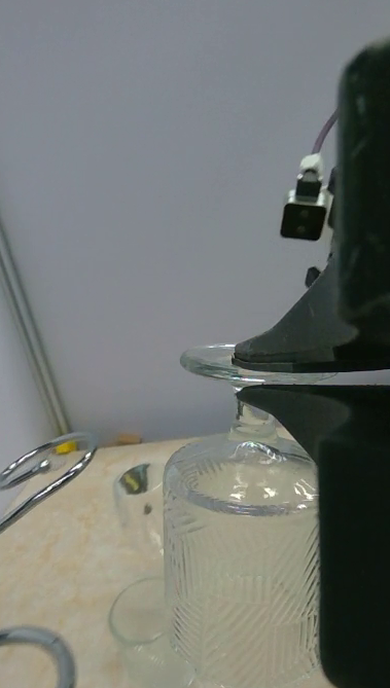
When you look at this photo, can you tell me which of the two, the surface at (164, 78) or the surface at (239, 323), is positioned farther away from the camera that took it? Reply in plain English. The surface at (239, 323) sits farther back.
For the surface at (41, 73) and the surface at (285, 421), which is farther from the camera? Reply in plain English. I think the surface at (41, 73).
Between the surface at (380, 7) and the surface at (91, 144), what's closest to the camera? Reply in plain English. Looks like the surface at (380, 7).
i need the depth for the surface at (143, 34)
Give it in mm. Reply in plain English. Somewhere near 729 millimeters.
